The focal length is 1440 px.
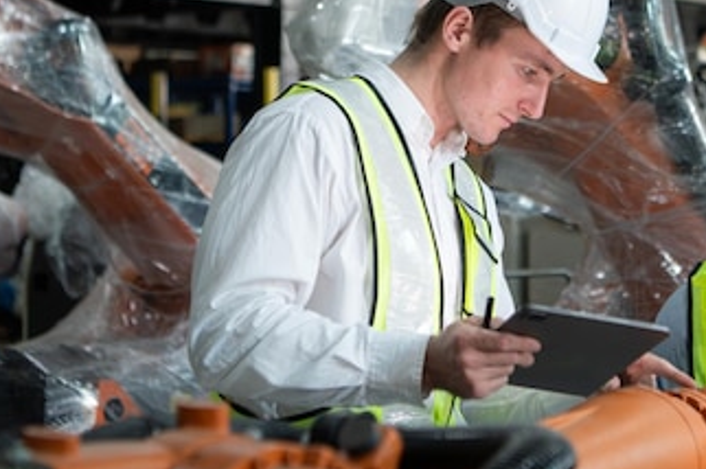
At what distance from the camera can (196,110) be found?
11263 millimetres

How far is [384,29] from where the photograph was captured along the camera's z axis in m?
4.17

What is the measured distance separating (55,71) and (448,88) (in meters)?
2.66

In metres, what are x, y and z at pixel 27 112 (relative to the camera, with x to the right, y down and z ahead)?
(-1.06, -0.40, 4.76)

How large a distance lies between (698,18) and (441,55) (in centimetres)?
1382

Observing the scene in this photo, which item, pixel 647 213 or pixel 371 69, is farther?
pixel 647 213

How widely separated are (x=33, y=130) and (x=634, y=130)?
2008 mm

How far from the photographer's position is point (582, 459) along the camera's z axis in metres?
1.55

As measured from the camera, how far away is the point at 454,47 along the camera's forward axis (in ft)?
7.62

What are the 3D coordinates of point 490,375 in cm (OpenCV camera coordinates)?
(18, 19, 193)

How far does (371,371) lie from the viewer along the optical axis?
201cm

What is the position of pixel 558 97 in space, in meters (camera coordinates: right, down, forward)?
(0.57, -0.38, 3.99)

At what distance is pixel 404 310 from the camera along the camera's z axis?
225cm

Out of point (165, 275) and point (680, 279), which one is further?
point (165, 275)

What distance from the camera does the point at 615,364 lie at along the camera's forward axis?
2.02 metres

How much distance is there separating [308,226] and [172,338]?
10.1 ft

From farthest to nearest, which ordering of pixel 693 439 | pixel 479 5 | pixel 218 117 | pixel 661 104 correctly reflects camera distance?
pixel 218 117, pixel 661 104, pixel 479 5, pixel 693 439

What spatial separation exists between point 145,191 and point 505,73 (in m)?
2.72

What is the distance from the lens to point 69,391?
4.65 metres

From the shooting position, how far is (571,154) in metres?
4.16

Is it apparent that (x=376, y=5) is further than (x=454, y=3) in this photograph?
Yes

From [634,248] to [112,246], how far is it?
6.45 feet

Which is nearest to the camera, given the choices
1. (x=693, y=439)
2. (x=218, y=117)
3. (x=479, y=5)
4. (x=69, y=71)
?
(x=693, y=439)
